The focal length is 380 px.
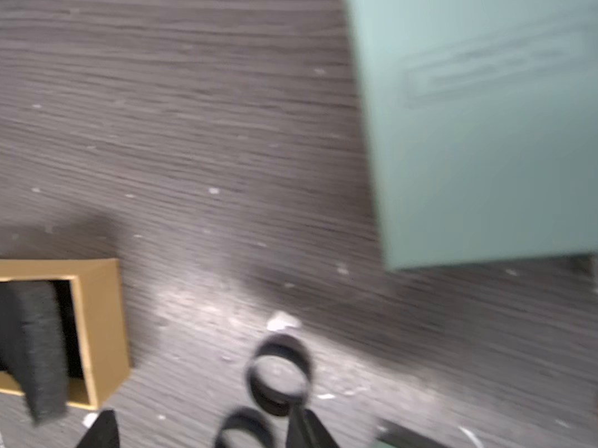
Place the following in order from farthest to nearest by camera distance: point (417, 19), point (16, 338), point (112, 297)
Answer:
point (112, 297), point (16, 338), point (417, 19)

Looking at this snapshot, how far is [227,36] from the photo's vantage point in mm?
121

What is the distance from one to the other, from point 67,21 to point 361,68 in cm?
11.7

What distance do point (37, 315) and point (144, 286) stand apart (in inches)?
1.63

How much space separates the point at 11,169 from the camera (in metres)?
0.145

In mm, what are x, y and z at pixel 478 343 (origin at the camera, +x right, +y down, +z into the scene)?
(51, 33, 127)

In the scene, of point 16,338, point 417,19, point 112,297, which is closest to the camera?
point 417,19

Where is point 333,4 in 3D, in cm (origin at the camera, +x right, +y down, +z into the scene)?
(0.9, -6.1, 11.5)

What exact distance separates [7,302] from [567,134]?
6.47 inches

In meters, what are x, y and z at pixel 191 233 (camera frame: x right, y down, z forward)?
(-0.041, 0.004, 0.136)

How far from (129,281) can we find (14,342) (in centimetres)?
4.6

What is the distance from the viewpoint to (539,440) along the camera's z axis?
12.9 centimetres

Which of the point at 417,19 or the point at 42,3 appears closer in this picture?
the point at 417,19

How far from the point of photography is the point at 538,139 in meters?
0.089

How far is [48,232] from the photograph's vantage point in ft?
0.482

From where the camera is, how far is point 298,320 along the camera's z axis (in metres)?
0.136

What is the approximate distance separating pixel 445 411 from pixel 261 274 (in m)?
0.069

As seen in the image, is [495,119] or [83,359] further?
[83,359]

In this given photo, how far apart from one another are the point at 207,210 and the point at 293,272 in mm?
37

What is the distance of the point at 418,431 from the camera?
13.6 centimetres

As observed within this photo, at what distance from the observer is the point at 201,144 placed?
0.423 feet

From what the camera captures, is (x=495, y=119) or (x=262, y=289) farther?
(x=262, y=289)

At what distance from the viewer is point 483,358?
5.03 inches
